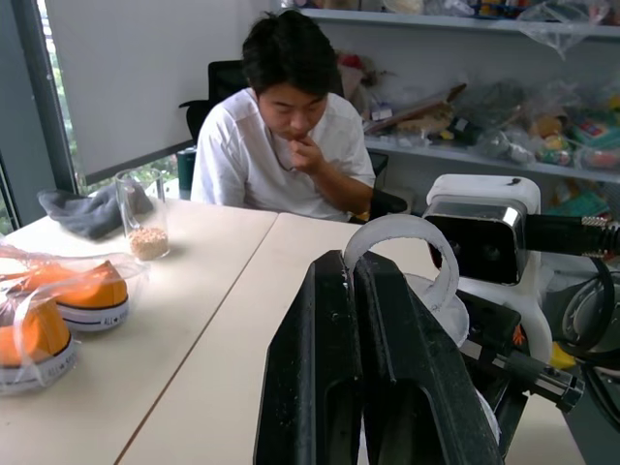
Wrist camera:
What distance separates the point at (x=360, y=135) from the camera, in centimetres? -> 99.2 cm.
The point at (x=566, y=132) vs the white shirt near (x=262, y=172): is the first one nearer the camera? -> No.
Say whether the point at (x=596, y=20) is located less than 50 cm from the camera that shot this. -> No.
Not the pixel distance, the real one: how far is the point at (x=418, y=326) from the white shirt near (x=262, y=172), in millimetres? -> 857 mm.
